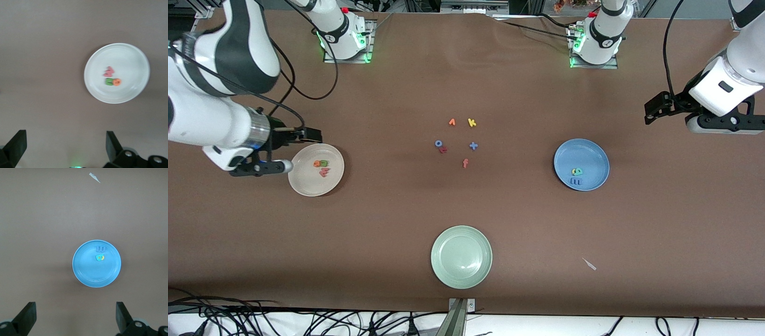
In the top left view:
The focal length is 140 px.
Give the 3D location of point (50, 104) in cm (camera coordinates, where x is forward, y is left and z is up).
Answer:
(50.8, 12.5, -7.8)

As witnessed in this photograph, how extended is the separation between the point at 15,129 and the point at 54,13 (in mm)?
483

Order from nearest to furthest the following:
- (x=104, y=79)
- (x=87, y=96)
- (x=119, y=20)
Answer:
(x=119, y=20)
(x=104, y=79)
(x=87, y=96)

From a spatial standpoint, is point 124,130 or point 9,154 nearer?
point 9,154

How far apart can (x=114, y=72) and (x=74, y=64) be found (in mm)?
133

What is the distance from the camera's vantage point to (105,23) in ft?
1.302

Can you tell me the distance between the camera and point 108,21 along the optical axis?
1.295ft

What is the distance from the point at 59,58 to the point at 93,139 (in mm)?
359

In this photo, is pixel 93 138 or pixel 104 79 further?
pixel 93 138

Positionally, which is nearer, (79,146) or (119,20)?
(119,20)

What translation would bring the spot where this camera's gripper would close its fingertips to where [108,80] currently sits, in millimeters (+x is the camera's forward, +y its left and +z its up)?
(291, -100, 70)

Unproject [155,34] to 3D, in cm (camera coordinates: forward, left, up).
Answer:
(40.3, -20.7, 14.5)

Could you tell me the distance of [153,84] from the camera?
462mm

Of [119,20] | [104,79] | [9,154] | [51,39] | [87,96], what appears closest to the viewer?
[9,154]

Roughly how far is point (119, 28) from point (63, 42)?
0.562 feet

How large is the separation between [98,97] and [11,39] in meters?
0.343

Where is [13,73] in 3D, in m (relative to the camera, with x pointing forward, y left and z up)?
(0.465, 0.250, 0.038)

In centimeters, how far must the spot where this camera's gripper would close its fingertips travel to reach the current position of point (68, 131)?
41.4

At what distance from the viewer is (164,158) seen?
0.327 feet

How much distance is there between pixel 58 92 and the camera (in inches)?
19.14

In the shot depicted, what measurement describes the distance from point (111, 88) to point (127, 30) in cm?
18.7

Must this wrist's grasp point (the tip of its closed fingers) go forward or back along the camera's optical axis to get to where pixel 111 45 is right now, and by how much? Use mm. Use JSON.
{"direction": "forward", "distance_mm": 235}

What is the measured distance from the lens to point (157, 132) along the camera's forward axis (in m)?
0.534

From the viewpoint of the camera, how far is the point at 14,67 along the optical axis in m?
0.456

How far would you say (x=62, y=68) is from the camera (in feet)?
1.485

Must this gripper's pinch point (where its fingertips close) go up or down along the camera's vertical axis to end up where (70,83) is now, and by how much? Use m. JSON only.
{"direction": "up", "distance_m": 0.061}

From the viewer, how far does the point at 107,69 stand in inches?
17.47
